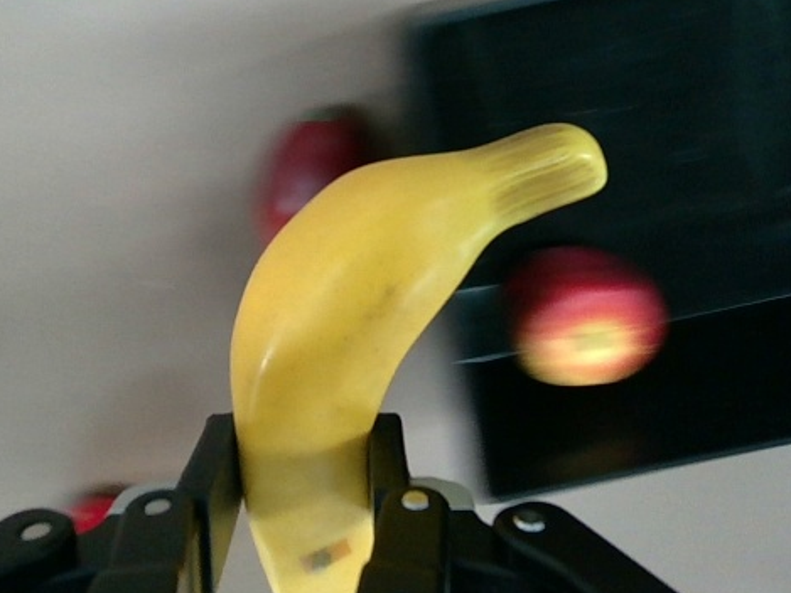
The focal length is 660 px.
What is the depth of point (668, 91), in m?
0.349
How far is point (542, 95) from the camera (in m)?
0.346
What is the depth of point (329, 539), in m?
0.149
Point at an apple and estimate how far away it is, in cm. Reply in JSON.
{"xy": [586, 310], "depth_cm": 33.5}
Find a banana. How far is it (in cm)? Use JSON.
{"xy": [365, 265], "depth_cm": 13.4}
